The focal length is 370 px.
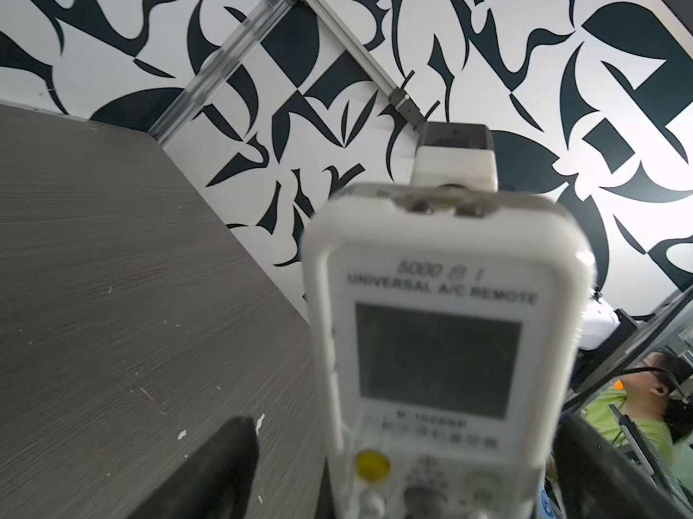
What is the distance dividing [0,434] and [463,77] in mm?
797

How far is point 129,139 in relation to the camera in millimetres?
762

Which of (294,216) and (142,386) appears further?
(294,216)

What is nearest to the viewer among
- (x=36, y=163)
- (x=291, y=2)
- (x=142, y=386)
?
(x=142, y=386)

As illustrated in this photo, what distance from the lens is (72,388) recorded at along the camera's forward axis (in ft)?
1.311

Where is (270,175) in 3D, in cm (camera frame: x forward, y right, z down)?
(85.0, -16.3, -18.1)

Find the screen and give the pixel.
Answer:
[435, 359]

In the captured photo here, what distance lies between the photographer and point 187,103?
848 mm

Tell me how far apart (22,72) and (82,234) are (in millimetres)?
274

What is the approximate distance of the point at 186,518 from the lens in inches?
2.86

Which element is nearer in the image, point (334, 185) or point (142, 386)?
point (142, 386)

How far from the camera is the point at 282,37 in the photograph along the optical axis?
800 millimetres

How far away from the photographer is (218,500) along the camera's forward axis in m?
0.083

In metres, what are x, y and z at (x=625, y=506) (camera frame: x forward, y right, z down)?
(0.062, 0.051, 0.042)

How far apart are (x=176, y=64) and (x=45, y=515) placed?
0.713 metres

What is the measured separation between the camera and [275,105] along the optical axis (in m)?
0.825

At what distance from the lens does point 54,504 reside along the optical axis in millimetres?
337

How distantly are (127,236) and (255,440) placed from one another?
0.574 meters
